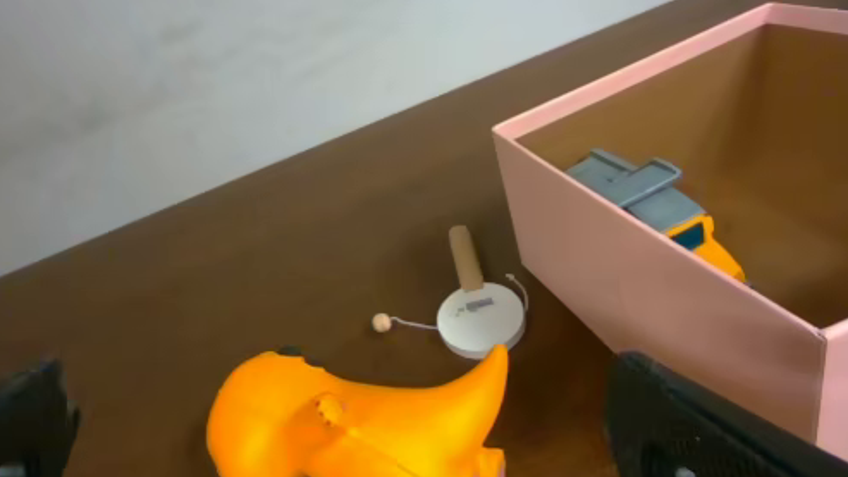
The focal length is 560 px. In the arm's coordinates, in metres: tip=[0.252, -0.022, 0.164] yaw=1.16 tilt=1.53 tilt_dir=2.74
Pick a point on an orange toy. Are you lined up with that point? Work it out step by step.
Orange toy: at (360, 419)
Where the gripper would land if lowered vertically: below the image
Offset right in the image ≈ -0.030 m
Offset up in the image ≈ 0.087 m
Image right, in the arm's axes = (cos(yaw), sin(yaw)) = (cos(1.16), sin(1.16)) = (0.399, 0.917)
Image up, in the arm's axes = (-sin(yaw), cos(yaw)) = (-0.917, 0.399)
Move = offset right × image right + offset up × image up = -0.030 × (0.399, 0.917) + 0.087 × (-0.917, 0.399) = (-0.092, 0.007) m
Target = tip + move = (0.252, -0.022) + (-0.092, 0.007) = (0.160, -0.015) m
Distance to move = √((-0.092)² + 0.007²) = 0.092 m
Lined up (within 0.02 m)? 0.092 ≥ 0.02, so no
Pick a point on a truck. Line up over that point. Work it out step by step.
Truck: at (645, 193)
Where the gripper would land if lowered vertically: below the image
Offset right in the image ≈ 0.123 m
Offset up in the image ≈ 0.171 m
Image right, in the arm's axes = (cos(yaw), sin(yaw)) = (cos(1.16), sin(1.16)) = (0.399, 0.917)
Image up, in the arm's axes = (-sin(yaw), cos(yaw)) = (-0.917, 0.399)
Move = offset right × image right + offset up × image up = 0.123 × (0.399, 0.917) + 0.171 × (-0.917, 0.399) = (-0.108, 0.181) m
Target = tip + move = (0.252, -0.022) + (-0.108, 0.181) = (0.144, 0.159) m
Distance to move = √((-0.108)² + 0.181²) = 0.211 m
Lined up before the move (within 0.02 m)? 0.211 ≥ 0.02, so no
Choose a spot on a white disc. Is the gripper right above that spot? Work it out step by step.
White disc: at (482, 319)
Where the gripper would land if lowered vertically: below the image
Offset right in the image ≈ 0.029 m
Offset up in the image ≈ 0.178 m
Image right, in the arm's axes = (cos(yaw), sin(yaw)) = (cos(1.16), sin(1.16)) = (0.399, 0.917)
Image up, in the arm's axes = (-sin(yaw), cos(yaw)) = (-0.917, 0.399)
Move = offset right × image right + offset up × image up = 0.029 × (0.399, 0.917) + 0.178 × (-0.917, 0.399) = (-0.152, 0.098) m
Target = tip + move = (0.252, -0.022) + (-0.152, 0.098) = (0.100, 0.076) m
Distance to move = √((-0.152)² + 0.098²) = 0.181 m
Lined up (within 0.02 m)? 0.181 ≥ 0.02, so no
